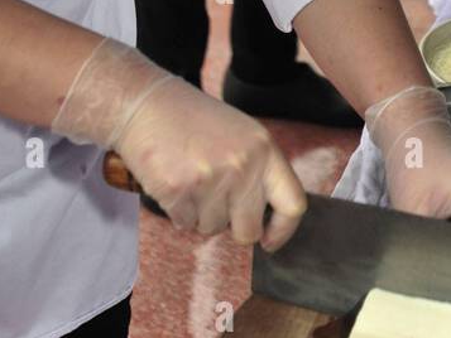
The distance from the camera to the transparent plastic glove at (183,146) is 1.29 m.
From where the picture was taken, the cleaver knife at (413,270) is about 1.32 m away.
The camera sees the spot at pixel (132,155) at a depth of 1.30 m.
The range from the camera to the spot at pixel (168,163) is 1.29 m.
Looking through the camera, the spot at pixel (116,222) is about 1.60 m away.
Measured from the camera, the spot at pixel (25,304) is 1.54 m away.
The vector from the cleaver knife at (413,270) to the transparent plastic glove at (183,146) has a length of 0.18 m.
